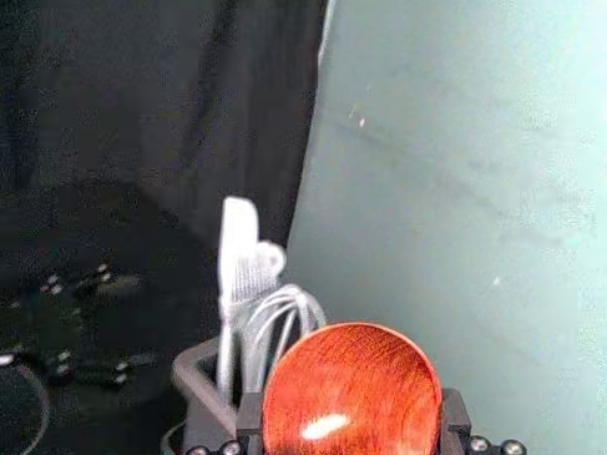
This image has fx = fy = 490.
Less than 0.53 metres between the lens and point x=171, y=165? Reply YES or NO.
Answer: NO
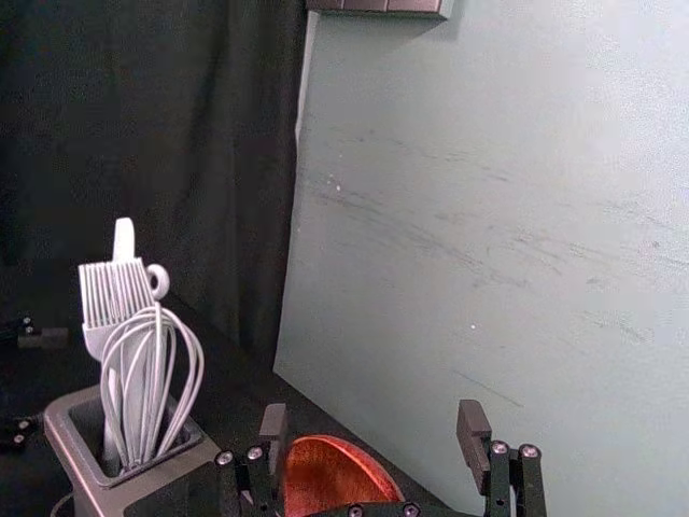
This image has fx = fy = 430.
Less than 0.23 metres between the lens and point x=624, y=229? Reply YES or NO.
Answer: NO
